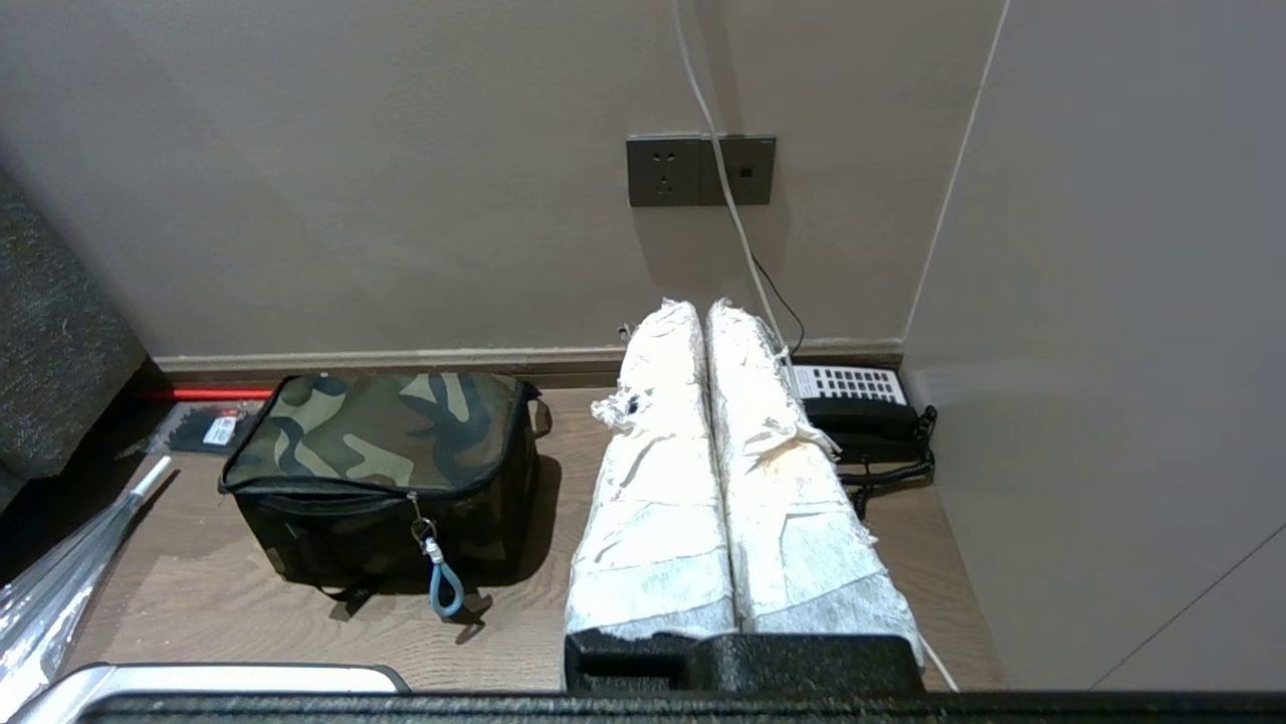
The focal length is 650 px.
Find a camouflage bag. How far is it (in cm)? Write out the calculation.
Location: (377, 450)
Endpoints: (379, 374), (379, 581)
Size in the image = 581 - 374 = 207 px
Actual size ≈ 25.1 cm
Distance = focal length * actual size / size in the image = 650 * 25.1 / 207 = 78.8 cm
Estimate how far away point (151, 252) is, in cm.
87.0
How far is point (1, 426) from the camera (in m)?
0.750
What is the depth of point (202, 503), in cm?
90.9
